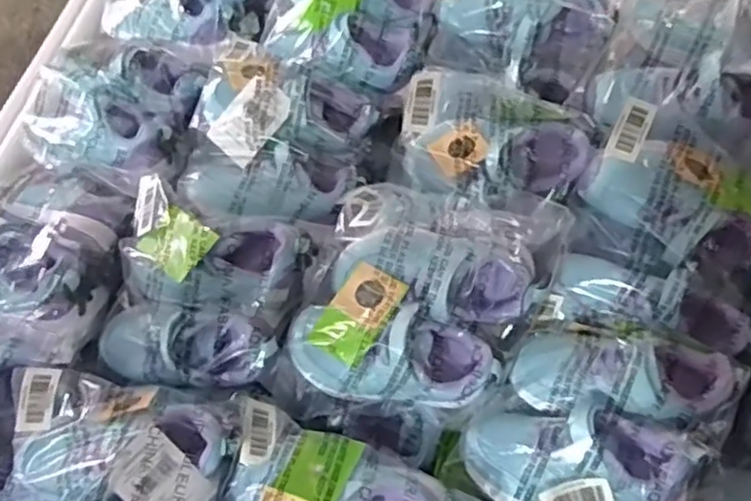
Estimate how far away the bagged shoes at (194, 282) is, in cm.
55.3
